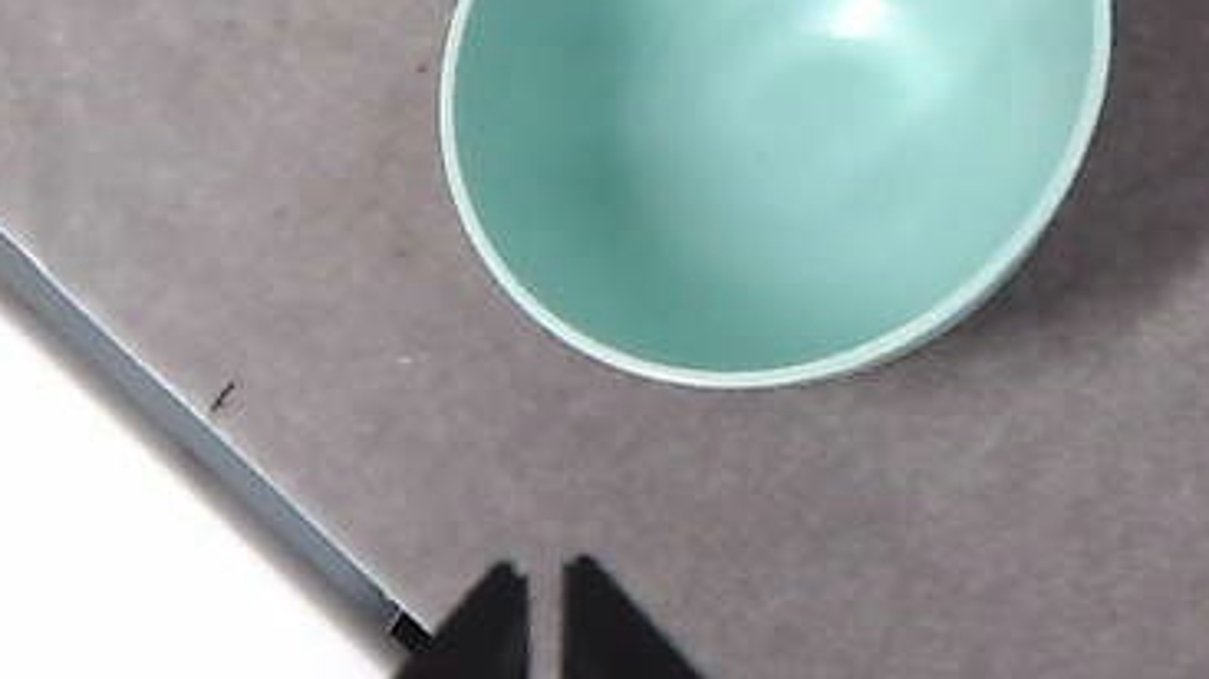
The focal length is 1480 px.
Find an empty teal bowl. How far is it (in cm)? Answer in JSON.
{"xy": [775, 60], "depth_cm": 31.2}
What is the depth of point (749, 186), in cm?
30.7
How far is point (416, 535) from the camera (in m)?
0.319
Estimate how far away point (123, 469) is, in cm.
35.1
